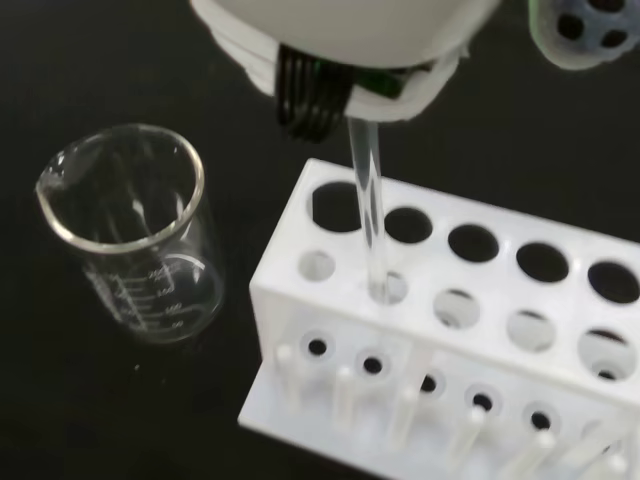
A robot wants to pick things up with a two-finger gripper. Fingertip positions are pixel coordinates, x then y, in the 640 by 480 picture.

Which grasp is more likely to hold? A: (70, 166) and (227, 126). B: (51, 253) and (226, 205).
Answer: B

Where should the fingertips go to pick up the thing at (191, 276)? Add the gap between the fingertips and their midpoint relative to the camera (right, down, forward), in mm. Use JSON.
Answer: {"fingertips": [[43, 258], [228, 185]], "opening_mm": 90, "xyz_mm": [-86, -10, 290]}

